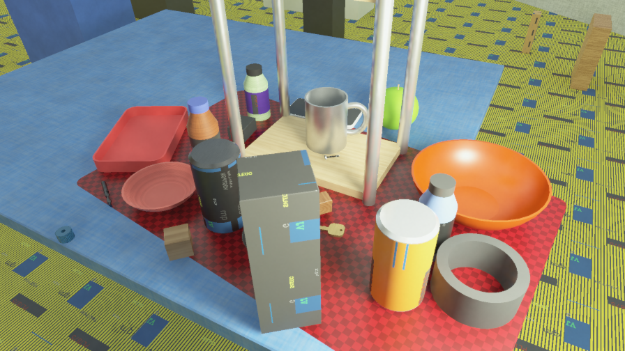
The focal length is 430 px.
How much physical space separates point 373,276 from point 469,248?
0.430ft

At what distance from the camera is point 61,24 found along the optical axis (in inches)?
61.97

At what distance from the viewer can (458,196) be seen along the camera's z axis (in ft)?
2.135

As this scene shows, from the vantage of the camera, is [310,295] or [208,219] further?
[208,219]

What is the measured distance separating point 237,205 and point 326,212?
133mm

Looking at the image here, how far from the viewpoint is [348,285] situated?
53.1cm

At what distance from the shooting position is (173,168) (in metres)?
0.697

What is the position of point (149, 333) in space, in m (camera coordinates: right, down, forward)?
(-0.467, 0.453, 1.229)

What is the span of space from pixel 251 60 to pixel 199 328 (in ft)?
2.518

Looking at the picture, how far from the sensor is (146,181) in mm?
683

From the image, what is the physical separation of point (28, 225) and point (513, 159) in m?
0.730

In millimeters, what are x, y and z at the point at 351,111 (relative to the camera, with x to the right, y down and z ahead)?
(79, -129, 855)

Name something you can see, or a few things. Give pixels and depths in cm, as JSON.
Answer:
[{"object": "bottle", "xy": [257, 92], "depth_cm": 80.9}, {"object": "can", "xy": [402, 253], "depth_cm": 43.5}, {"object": "bowl", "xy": [485, 182], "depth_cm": 67.1}, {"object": "gear", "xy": [65, 234], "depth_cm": 59.0}]

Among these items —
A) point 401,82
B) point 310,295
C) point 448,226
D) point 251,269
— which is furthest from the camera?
point 401,82

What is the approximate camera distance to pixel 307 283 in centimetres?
44.0

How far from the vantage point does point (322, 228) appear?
605 mm

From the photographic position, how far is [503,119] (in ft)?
6.947

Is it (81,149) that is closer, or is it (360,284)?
(360,284)
